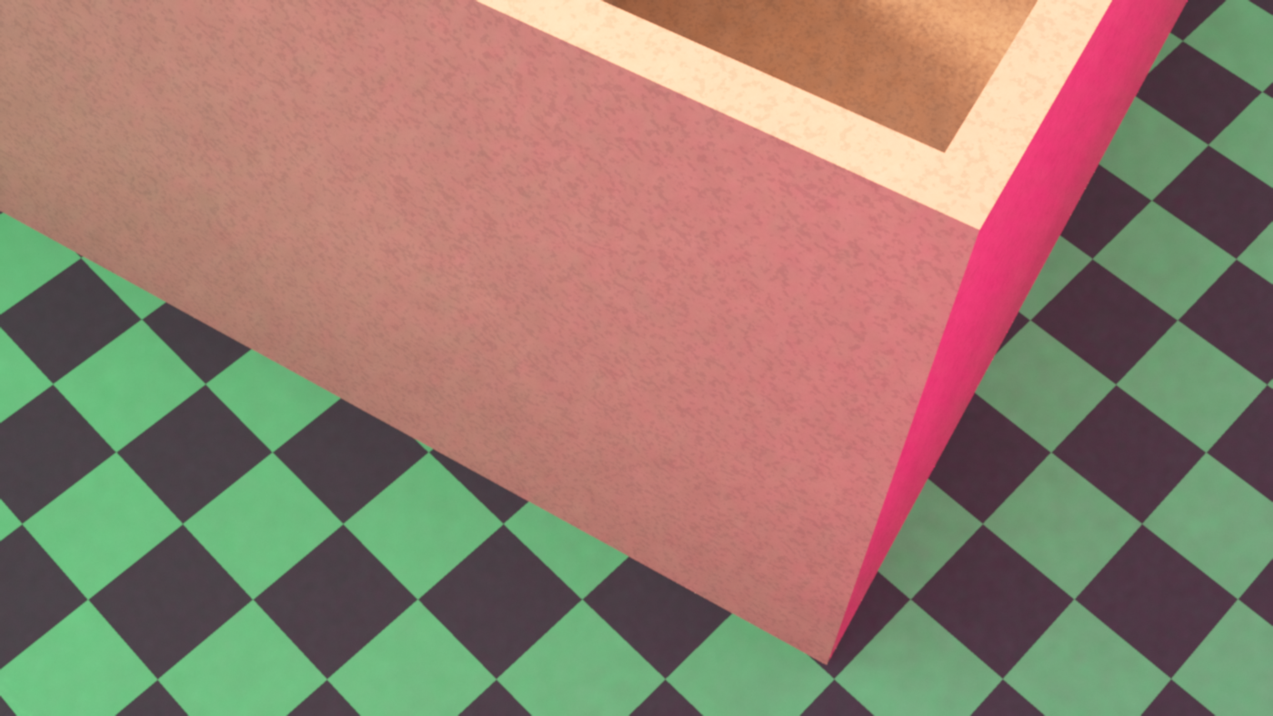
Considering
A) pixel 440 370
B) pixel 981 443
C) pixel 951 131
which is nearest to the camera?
pixel 440 370

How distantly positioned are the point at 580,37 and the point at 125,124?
5.60 inches

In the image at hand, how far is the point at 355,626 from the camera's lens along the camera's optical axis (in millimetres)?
343

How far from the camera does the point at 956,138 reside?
0.655 feet

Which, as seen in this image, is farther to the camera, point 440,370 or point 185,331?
point 185,331

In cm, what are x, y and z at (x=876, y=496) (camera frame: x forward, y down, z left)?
(26.4, 2.4, -4.2)

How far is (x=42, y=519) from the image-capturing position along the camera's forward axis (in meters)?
0.36

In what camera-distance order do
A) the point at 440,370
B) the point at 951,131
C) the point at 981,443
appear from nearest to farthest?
the point at 440,370
the point at 981,443
the point at 951,131

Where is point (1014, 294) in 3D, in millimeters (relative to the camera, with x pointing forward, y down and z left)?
(334, -14, -84)

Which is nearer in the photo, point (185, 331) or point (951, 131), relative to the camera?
point (185, 331)

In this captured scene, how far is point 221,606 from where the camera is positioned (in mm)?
345

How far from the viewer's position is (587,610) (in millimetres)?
345

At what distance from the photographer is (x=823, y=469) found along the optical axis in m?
0.27

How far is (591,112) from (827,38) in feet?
0.74

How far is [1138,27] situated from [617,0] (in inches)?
7.06

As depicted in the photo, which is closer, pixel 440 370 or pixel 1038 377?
pixel 440 370

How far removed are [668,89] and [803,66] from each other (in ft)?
0.75

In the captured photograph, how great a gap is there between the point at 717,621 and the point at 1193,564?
0.369 feet

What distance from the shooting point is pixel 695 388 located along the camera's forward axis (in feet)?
0.88

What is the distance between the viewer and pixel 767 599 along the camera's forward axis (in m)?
0.33

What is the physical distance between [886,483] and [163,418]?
0.19 metres

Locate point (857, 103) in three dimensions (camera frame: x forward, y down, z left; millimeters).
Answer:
(417, -71, -61)

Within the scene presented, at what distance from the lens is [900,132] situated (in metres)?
0.41
